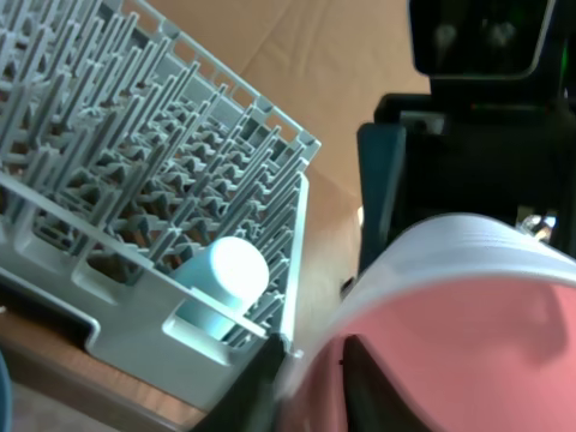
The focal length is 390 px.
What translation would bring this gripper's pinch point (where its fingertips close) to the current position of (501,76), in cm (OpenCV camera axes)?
(7.3, -8.5, 4.2)

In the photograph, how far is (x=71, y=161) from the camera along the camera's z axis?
38.2cm

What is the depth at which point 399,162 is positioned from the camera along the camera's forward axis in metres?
0.150

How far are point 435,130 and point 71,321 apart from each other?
300 mm

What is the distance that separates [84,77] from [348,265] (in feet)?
1.568

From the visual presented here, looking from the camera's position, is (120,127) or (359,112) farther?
(359,112)

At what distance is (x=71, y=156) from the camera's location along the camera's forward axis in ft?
1.252

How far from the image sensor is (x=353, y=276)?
671 millimetres

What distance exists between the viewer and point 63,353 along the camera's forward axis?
0.291 metres

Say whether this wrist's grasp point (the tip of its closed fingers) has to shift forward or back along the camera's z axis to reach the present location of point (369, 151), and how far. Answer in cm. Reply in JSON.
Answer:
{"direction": "forward", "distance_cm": 5.8}

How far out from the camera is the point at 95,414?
0.896 ft

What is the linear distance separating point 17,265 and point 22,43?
0.279 metres

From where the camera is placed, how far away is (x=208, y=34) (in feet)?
2.589

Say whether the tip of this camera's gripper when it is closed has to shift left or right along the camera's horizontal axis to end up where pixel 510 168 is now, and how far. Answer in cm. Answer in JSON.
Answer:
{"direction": "right", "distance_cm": 8.4}

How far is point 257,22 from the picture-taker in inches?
30.45

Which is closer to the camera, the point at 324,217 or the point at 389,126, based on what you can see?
the point at 389,126

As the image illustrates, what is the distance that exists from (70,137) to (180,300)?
26.1 centimetres

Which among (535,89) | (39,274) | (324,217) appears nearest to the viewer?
(535,89)

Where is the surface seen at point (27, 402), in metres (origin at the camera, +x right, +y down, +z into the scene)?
(-0.166, 0.119, 0.257)

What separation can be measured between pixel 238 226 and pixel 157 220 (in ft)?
0.374

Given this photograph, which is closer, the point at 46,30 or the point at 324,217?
the point at 46,30

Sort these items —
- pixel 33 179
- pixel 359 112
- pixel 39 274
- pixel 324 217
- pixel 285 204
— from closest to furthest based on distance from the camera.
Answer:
pixel 39 274 → pixel 33 179 → pixel 285 204 → pixel 324 217 → pixel 359 112

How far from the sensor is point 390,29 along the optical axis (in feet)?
2.499

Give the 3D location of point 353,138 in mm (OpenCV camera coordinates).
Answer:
(148, -174, 871)

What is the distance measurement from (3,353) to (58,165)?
0.178m

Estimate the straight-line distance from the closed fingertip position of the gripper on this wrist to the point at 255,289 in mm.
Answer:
224

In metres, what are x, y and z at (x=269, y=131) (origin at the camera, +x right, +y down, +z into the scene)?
(-0.032, -0.150, 0.694)
